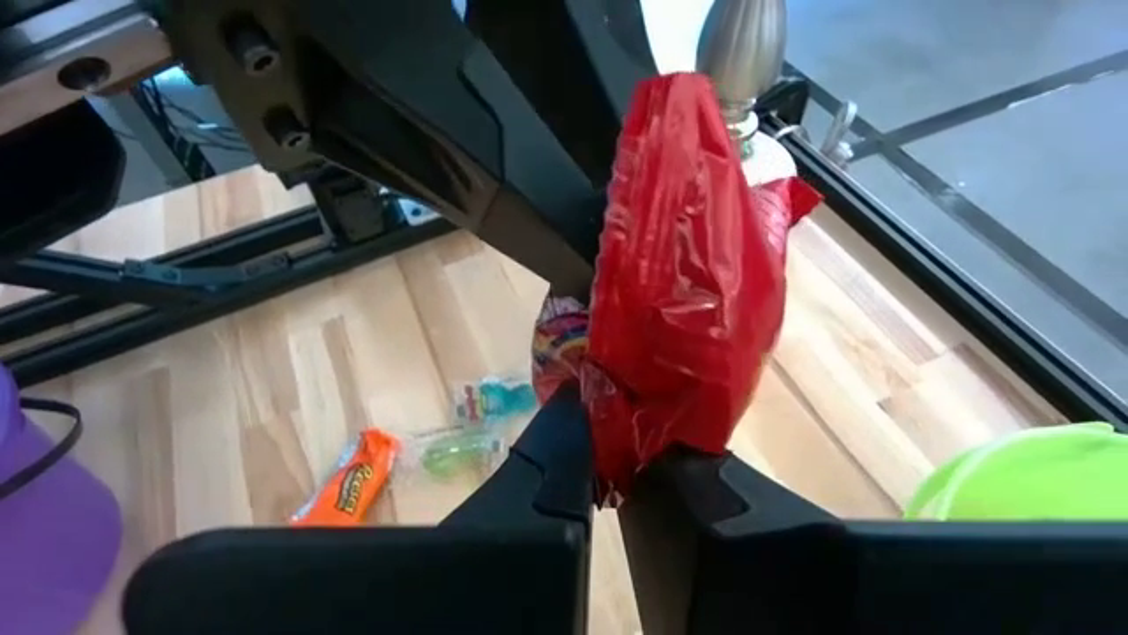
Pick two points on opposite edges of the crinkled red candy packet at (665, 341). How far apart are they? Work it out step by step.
Actual size ≈ 5.3 cm
Edges: (618, 492), (729, 139)
Apparent size = sqrt((729 - 618)^2 + (492 - 139)^2) = 370 px
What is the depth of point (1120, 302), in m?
1.390
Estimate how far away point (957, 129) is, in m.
1.838
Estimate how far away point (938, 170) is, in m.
1.728
